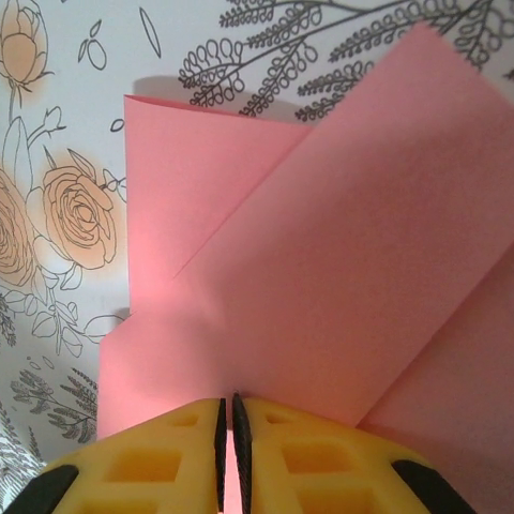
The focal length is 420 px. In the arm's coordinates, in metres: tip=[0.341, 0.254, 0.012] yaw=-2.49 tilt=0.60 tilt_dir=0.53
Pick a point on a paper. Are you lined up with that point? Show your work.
Paper: pixel (331, 257)
Going straight down, the gripper lands at: (234, 415)
Gap right in the image ≈ 0.019 m
Gap up in the image ≈ 0.042 m
Image right, in the arm's axes = (cos(yaw), sin(yaw)) = (cos(-2.49), sin(-2.49)) = (-0.795, -0.606)
Image up, in the arm's axes = (-sin(yaw), cos(yaw)) = (0.606, -0.795)
Move = gap right × image right + gap up × image up = 0.019 × (-0.795, -0.606) + 0.042 × (0.606, -0.795) = (0.010, -0.045) m
Goal = tip + move = (0.341, 0.254) + (0.010, -0.045) = (0.351, 0.209) m
Length of the move = √(0.010² + (-0.045)²) = 0.046 m
Lined up (within 0.02 m)? 0.046 ≥ 0.02, so no
